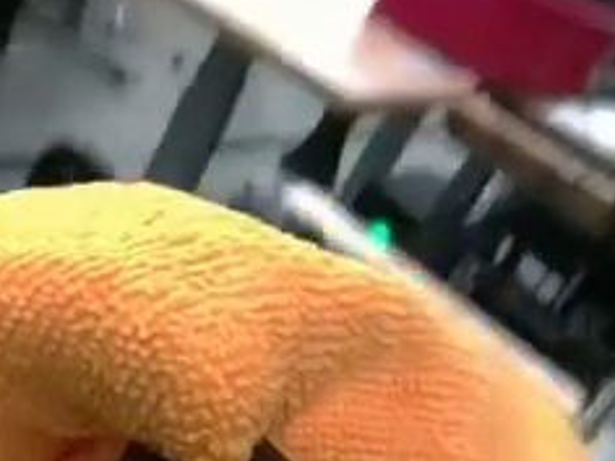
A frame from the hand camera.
Is the orange towel at column 199, row 399 nearer than 0.04m to the camera or not? Answer in JSON. -> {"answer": false}
The spot at column 392, row 102: more than 2.1m from the lens or not? Answer in JSON. -> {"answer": false}
From where this photo was taken, how far away is the spot at column 19, row 27? Give it in m. Answer in JSON. -> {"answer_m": 3.72}
Depth-wise, how much farther is the spot at column 295, row 178 than the spot at column 207, row 277? Give it in m. Answer in JSON. -> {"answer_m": 3.50}
Are the camera and the spot at column 136, row 32 separated by more than 6m? Answer in JSON. -> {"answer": false}
The spot at column 433, row 423 nearer to the lens than the spot at column 368, row 181? Answer in JSON. -> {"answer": true}
How far would I have to move to get from the spot at column 136, row 32 to the orange towel at column 199, row 399 in a straight line? Give it in m. Answer in JSON. -> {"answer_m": 4.23}
